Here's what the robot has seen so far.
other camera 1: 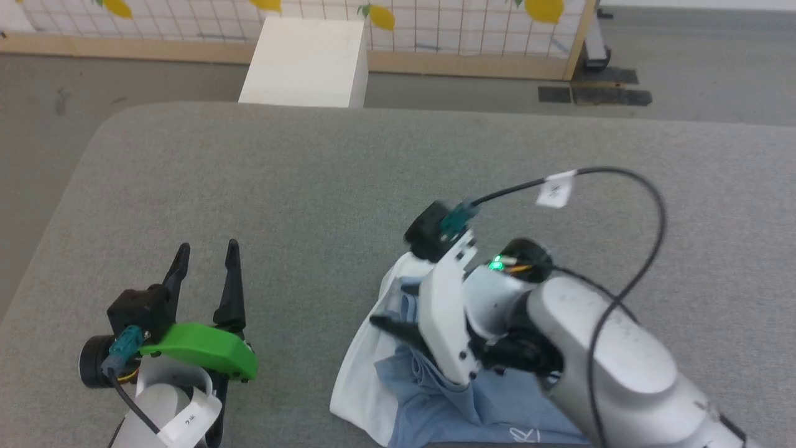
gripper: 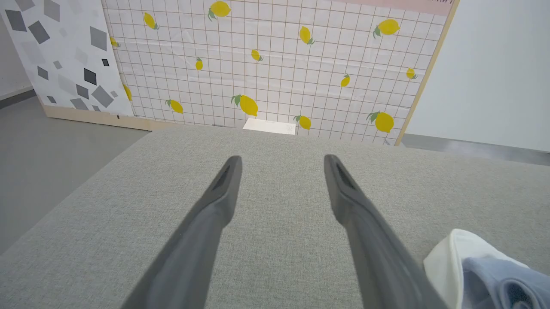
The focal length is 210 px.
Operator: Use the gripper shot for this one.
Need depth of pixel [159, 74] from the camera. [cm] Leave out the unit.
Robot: 91.9
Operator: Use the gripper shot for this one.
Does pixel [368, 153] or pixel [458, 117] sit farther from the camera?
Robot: pixel [458, 117]
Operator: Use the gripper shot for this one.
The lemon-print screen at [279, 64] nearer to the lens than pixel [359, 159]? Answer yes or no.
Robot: no
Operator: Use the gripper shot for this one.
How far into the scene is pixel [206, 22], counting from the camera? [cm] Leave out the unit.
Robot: 78.1
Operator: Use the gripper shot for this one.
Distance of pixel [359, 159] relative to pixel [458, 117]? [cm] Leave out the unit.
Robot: 105.0
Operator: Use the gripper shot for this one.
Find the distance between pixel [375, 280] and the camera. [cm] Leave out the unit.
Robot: 6.8
